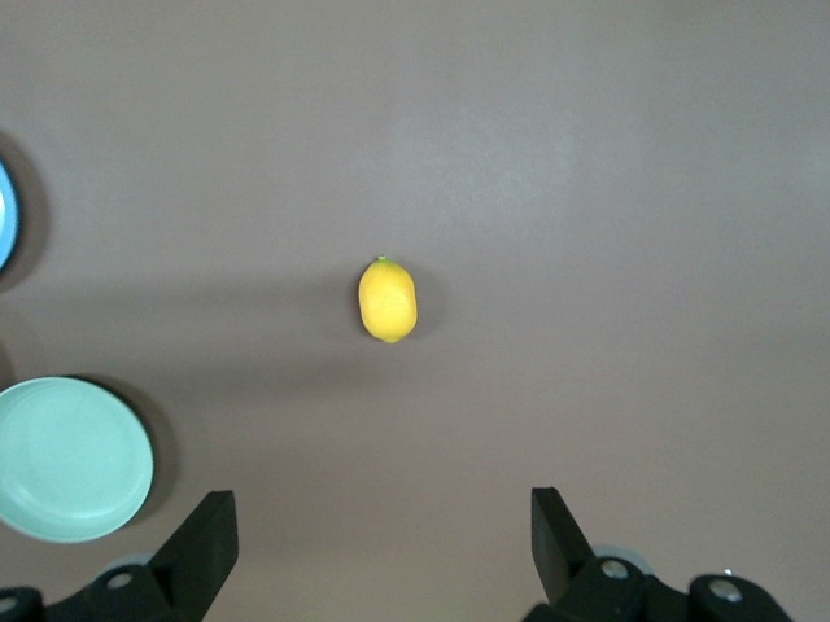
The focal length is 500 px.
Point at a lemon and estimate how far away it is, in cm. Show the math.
Location: (388, 299)
Endpoints: (381, 255), (392, 343)
Apparent size = sqrt((392 - 381)**2 + (343 - 255)**2) = 89 px
Physical size ~ 9.4 cm
Distance = focal length * physical size / apparent size = 500 * 9.4 / 89 = 52.8 cm
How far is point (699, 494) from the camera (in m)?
0.62
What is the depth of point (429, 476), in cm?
60.6
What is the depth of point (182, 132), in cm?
52.3
